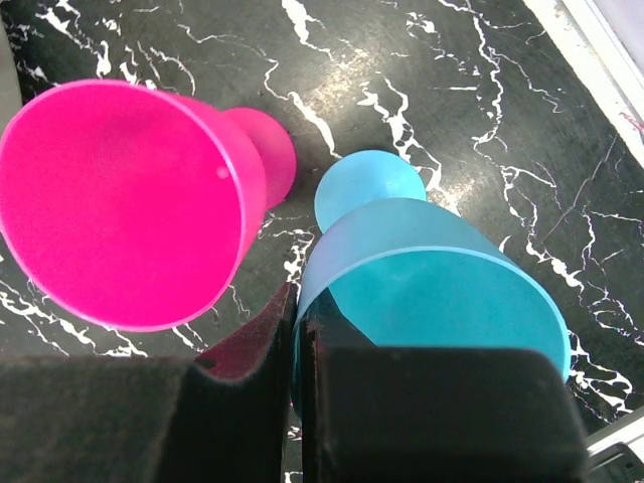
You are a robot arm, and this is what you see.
ok so pixel (205, 174) and pixel (414, 82), which one is further away from the camera in this shot Pixel (414, 82)
So how far is pixel (414, 82) from pixel (362, 49)? 40 mm
In terms of distance to the camera, which is greater: pixel (500, 146) or pixel (444, 222)? Pixel (500, 146)
Depth reading at pixel (188, 40)? 261 mm
How far does pixel (444, 222) sit from pixel (188, 40)? 227 mm
What's the range from the camera to pixel (149, 32)? 261 mm
